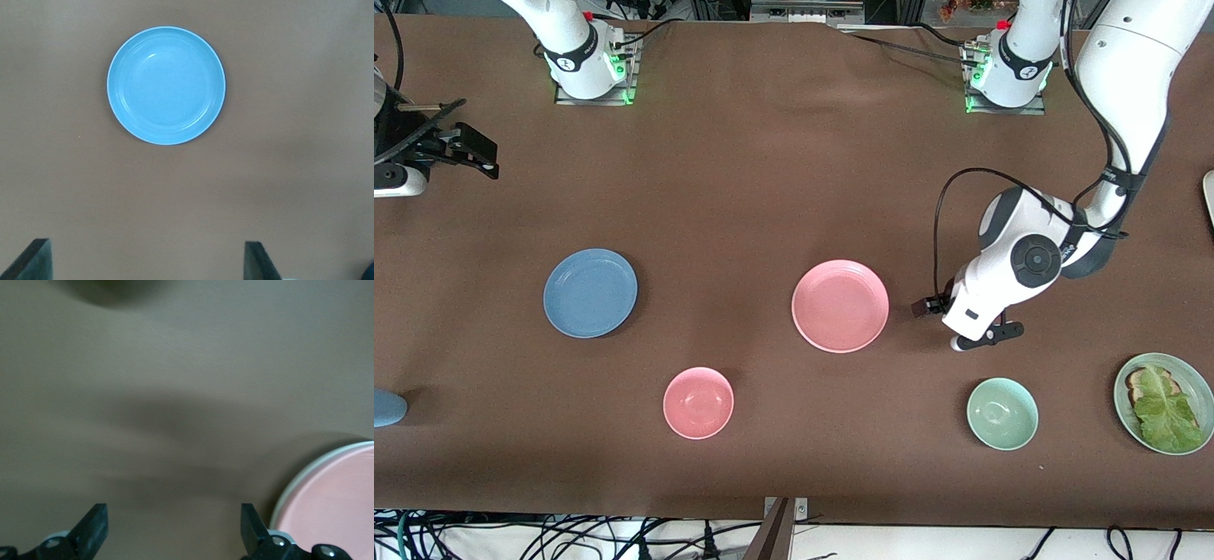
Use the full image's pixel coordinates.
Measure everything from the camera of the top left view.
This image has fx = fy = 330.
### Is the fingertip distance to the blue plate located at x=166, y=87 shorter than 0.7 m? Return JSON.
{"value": true}

